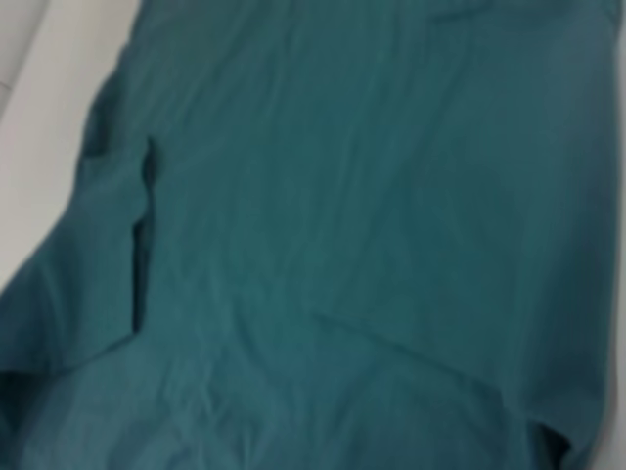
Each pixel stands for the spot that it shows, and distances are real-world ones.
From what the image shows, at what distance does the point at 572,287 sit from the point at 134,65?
53.1 centimetres

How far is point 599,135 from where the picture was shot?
242 mm

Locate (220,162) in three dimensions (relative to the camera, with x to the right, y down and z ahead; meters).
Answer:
(-0.071, -0.055, 0.430)

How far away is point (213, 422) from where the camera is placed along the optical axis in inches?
12.59

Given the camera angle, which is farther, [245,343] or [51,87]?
[51,87]

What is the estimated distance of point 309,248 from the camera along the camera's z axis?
32.9cm

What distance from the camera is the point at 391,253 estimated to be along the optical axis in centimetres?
28.9

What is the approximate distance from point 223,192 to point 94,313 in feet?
0.459

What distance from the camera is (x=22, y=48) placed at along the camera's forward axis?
985mm

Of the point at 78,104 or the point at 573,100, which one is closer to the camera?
the point at 573,100

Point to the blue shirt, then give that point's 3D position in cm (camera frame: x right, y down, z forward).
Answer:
[343, 214], at (1.4, -1.2, 32.2)

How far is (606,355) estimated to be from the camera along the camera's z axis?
0.714 ft

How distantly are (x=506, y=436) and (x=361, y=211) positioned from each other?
0.133m

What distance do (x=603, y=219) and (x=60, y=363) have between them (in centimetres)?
38.9

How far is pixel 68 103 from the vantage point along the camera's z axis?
726 mm

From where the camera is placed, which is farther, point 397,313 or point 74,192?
point 74,192

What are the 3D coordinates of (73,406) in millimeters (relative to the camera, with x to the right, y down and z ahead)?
(-171, 118, 418)

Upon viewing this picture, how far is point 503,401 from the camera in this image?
229 mm
